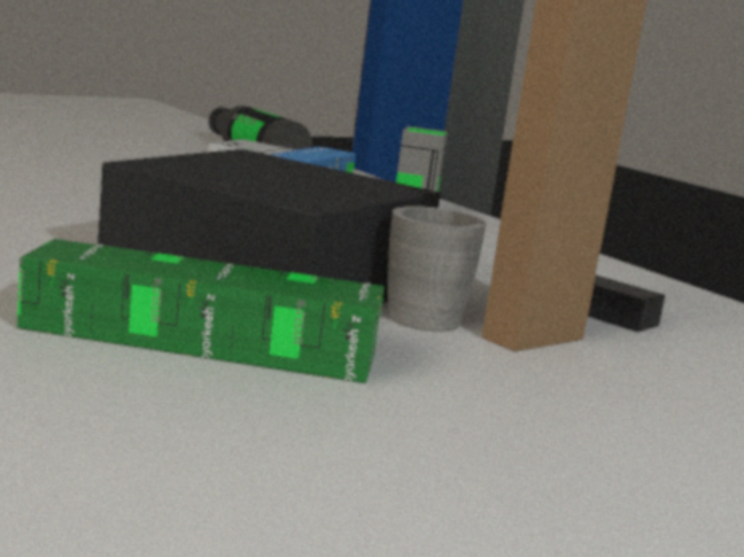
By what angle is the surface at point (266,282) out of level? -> 0 deg
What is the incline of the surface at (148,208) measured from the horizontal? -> 90 deg
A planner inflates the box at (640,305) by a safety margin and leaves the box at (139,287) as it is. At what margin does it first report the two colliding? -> 175 millimetres
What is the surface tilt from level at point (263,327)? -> 90 deg
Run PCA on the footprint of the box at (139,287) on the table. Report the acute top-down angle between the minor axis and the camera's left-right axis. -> 87 deg
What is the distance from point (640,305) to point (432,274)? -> 136 millimetres
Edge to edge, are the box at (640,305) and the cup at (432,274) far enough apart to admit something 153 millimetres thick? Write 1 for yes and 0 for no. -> 0
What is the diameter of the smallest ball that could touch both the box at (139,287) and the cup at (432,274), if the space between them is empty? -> 52 millimetres
